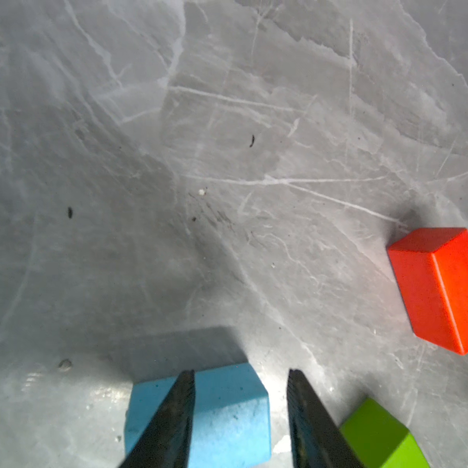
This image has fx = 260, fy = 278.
Input: am i left of the green brick @ (381,441)
Output: yes
Input: Please report the left/right offset of the red wooden brick @ (433,259) from the gripper.
Output: 9.5 cm right
Input: Along the viewing direction, how far away is the red wooden brick @ (433,259)?
Output: 13.6 cm
Input: Forward gap along the gripper's pointing direction between gripper tips and the green brick @ (381,441)?
Output: 1.3 cm
